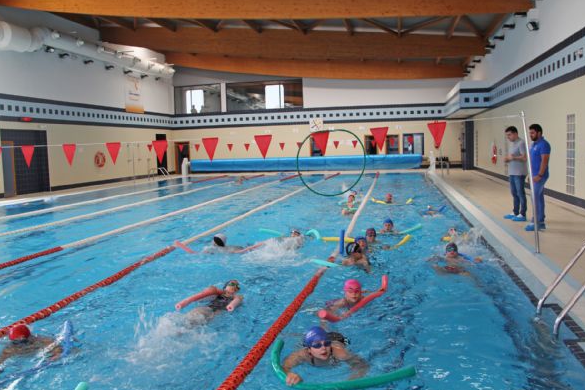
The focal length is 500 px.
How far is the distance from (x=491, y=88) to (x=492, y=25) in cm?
178

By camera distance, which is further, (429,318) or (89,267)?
(89,267)

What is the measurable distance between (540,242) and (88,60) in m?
16.4

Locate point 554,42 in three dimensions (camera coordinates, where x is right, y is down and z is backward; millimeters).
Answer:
(4775, -2779, -9092)

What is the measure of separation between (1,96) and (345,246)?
11550 mm

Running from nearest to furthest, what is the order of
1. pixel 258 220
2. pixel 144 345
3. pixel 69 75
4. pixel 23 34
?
1. pixel 144 345
2. pixel 258 220
3. pixel 23 34
4. pixel 69 75

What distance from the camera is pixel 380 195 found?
40.7ft

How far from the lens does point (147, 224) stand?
358 inches

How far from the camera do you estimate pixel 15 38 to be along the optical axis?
13.0 m

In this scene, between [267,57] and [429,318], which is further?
[267,57]

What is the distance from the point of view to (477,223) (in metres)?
7.33

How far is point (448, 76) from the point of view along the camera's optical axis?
21.2 meters

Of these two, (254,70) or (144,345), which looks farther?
(254,70)

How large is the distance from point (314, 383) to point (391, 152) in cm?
2022

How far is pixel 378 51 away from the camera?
17.2m

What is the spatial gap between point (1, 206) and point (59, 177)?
3.97 m

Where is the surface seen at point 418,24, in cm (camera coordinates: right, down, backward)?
(396, -536, -1569)

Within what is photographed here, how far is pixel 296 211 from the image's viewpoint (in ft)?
33.6

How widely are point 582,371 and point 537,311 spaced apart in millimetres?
928

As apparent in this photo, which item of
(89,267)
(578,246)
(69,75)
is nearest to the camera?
(578,246)

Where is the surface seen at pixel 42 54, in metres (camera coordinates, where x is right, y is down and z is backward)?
(-7.63, -4.29, -15.28)

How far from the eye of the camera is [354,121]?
22.5 m

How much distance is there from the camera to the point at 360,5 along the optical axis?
10906mm
